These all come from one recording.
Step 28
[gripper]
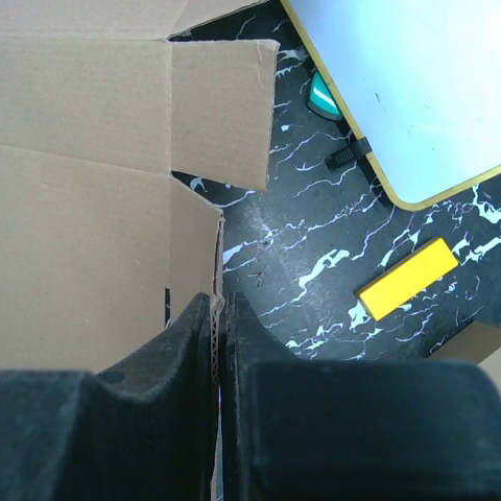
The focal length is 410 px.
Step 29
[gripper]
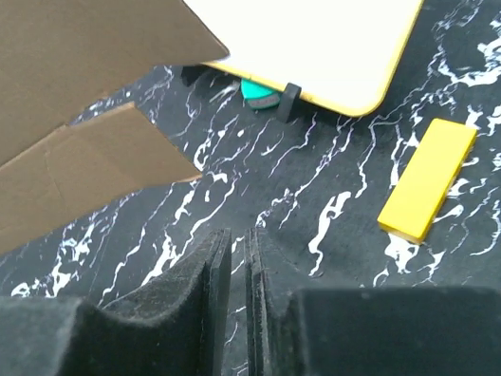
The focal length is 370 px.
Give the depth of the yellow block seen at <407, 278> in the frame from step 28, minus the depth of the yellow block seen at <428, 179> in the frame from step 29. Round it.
11 cm.

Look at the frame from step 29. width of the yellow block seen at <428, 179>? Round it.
Approximately 3 cm.

